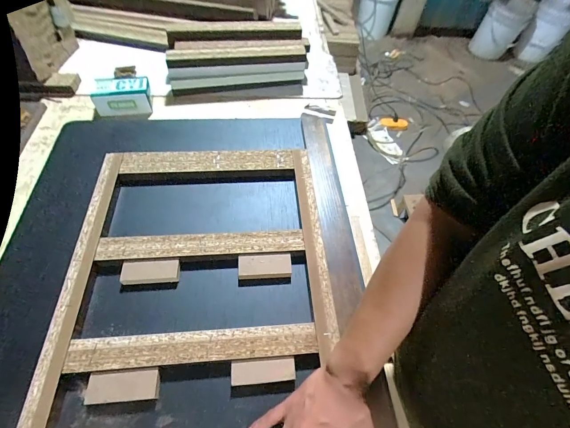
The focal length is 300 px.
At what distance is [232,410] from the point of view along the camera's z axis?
0.365 m

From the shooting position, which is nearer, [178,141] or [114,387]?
[114,387]

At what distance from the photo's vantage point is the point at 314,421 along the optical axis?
1.054ft

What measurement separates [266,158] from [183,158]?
0.153 metres

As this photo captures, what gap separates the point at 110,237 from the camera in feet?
1.522

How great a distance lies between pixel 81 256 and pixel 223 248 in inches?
8.04

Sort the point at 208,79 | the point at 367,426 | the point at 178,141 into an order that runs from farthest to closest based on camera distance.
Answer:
the point at 208,79, the point at 178,141, the point at 367,426

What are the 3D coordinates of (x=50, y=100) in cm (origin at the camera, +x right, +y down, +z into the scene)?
(-52.5, -25.5, 67.4)

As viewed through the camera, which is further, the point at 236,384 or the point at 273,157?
the point at 273,157

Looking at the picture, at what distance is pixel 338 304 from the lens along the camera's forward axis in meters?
0.430

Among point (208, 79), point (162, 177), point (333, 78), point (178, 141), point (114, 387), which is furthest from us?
point (333, 78)

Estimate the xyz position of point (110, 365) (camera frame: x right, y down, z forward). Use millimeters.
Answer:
(-213, 185, 368)

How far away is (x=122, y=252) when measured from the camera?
17.66 inches

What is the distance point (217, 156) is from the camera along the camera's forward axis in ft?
1.850

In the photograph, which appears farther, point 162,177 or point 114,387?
point 162,177

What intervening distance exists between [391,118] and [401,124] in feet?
0.292

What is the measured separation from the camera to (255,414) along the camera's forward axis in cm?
36.3

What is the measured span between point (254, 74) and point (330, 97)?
19.3cm

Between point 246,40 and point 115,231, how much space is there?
0.521 m

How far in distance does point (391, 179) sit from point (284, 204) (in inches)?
52.47

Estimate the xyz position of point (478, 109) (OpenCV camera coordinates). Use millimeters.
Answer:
(1493, -807, 2318)

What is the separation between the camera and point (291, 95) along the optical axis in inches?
29.18

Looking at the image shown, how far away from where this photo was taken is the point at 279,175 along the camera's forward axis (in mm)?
564
